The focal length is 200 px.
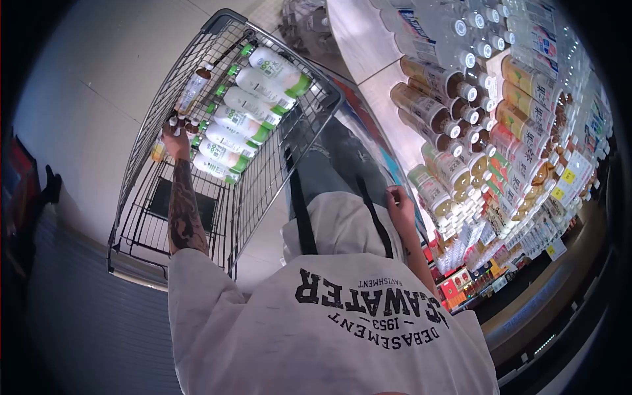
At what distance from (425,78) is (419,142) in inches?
11.32

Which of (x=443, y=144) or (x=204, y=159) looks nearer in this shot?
(x=443, y=144)

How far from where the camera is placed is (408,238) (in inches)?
18.43

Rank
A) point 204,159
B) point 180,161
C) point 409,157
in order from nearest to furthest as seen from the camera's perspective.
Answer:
point 180,161 < point 409,157 < point 204,159

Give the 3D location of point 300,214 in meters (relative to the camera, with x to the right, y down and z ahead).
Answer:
(-0.030, 0.026, 0.466)

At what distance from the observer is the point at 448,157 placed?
510 mm

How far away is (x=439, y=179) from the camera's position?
23.44 inches

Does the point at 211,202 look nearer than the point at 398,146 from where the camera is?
No

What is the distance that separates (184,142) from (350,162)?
0.556 metres

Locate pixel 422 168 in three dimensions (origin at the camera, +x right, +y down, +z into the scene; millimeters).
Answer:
(399, -127, 656)

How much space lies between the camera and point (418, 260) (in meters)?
0.442

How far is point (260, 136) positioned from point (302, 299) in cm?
61.7

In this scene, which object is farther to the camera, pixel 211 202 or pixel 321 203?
pixel 211 202

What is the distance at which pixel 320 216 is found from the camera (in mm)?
446

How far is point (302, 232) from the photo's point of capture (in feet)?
1.444

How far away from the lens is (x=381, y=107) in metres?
0.457

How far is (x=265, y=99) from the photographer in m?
0.586

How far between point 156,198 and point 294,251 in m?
0.562

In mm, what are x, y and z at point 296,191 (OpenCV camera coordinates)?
(-43, -29, 508)

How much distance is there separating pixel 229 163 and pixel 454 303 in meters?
4.585

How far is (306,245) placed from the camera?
16.56 inches

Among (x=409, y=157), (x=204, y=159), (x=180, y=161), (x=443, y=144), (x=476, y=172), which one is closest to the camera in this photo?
(x=443, y=144)

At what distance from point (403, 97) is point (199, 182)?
0.798 m
